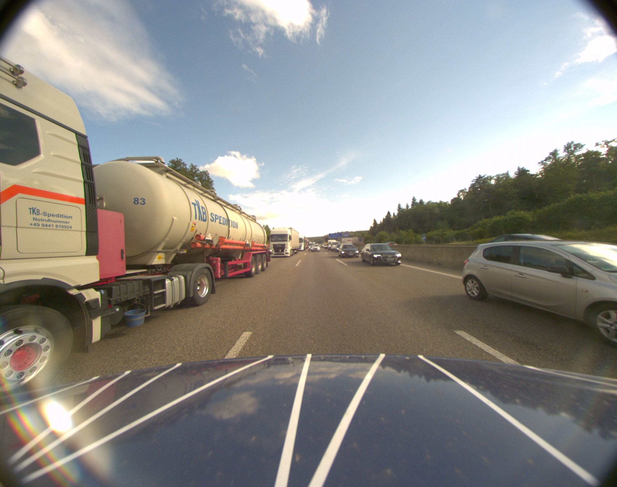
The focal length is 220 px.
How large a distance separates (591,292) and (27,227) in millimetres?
7140

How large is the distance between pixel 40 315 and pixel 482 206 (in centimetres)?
10199

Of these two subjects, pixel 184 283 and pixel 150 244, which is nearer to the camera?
pixel 150 244

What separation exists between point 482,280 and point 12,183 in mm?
7747

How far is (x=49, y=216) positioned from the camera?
2.45 meters

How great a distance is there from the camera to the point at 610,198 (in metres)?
26.6

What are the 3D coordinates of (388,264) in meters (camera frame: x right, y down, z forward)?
(4.98, 1.18, 13.70)

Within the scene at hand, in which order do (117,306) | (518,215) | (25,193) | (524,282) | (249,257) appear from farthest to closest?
(518,215)
(249,257)
(524,282)
(117,306)
(25,193)

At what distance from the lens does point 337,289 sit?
7.80 m

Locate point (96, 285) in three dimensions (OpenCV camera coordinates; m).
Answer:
(-3.02, 0.56, 3.08)

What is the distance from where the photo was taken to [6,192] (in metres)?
2.12

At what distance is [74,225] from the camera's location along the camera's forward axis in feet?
8.87

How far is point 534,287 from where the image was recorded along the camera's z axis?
12.8ft

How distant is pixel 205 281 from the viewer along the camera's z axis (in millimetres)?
5869

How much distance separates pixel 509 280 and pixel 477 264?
3.63 ft

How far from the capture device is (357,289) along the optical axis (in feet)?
24.9

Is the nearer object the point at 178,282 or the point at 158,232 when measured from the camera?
the point at 158,232

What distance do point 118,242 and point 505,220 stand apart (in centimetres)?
5558

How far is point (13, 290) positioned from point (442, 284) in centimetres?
976

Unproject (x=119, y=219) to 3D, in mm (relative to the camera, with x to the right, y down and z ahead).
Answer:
(-3745, -521, 4256)

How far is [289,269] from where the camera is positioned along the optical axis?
14442mm

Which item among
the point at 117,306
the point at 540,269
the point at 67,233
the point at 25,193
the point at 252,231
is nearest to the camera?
the point at 25,193

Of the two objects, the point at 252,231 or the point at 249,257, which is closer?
the point at 249,257
